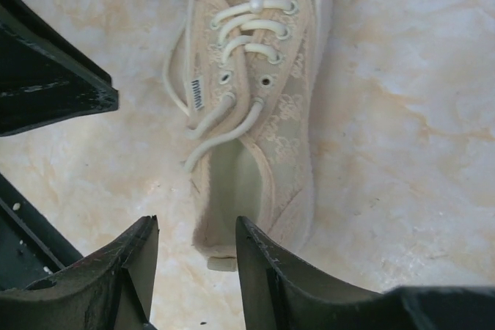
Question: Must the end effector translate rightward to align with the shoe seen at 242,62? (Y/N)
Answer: Y.

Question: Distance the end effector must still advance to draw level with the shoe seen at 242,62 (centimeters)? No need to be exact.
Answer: Looks like 9 centimeters.

